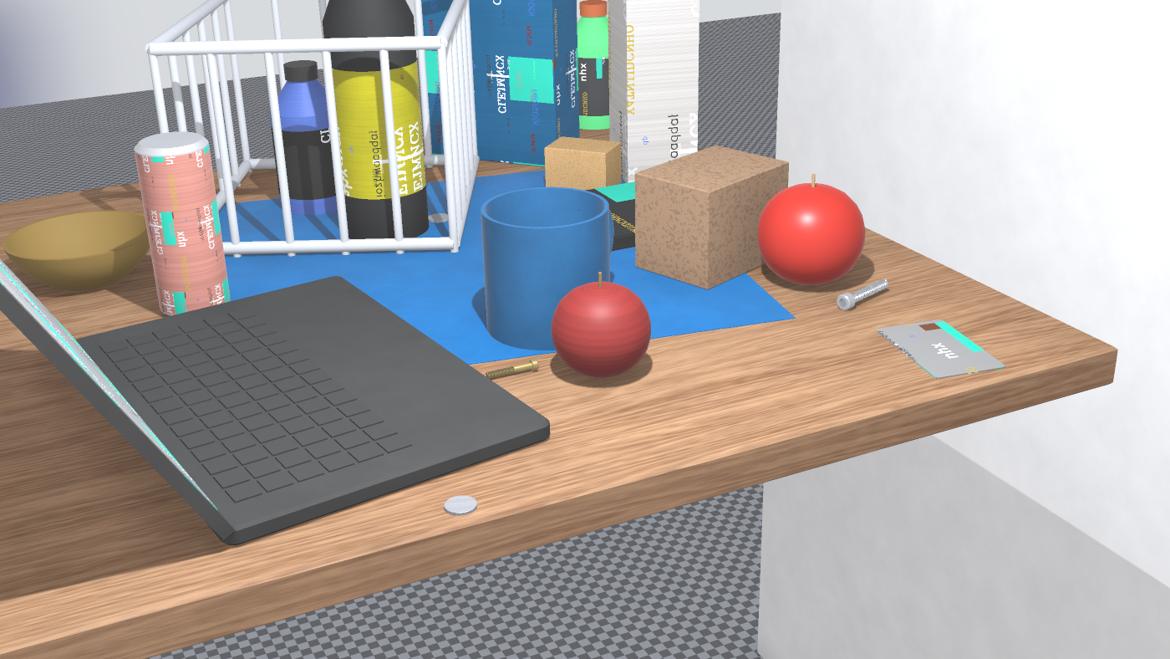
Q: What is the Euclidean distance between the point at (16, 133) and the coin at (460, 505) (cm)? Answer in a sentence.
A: The distance from the point at (16, 133) to the coin at (460, 505) is 454.4 centimetres.
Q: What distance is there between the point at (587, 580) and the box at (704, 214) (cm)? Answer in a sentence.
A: The 3D distance between the point at (587, 580) and the box at (704, 214) comes to 126.1 centimetres.
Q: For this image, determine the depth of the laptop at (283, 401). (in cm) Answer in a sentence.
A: The distance between the lens and the laptop at (283, 401) is 86.3 centimetres.
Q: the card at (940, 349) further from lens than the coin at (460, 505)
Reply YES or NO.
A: YES
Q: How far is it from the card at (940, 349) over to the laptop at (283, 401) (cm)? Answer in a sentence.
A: The Euclidean distance from the card at (940, 349) to the laptop at (283, 401) measures 45.1 centimetres.
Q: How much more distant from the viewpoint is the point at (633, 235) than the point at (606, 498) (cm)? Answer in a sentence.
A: The depth of the point at (633, 235) exceeds that of the point at (606, 498) by 35.4 centimetres.
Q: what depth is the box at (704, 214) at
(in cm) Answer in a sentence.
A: From the viewpoint of this photo, the box at (704, 214) is 103.0 centimetres away.
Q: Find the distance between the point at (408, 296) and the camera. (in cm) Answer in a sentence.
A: The point at (408, 296) sits 105.5 centimetres from the camera.
